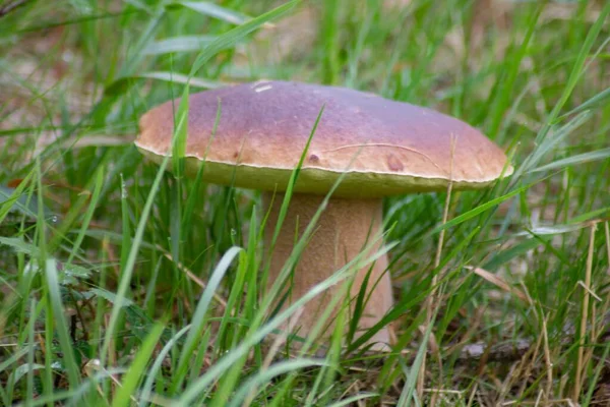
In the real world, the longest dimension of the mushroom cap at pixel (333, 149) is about 6 inches.
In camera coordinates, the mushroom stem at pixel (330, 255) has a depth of 18 inches.
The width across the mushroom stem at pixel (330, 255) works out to 2 inches.
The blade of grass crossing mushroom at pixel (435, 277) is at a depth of 16 inches.
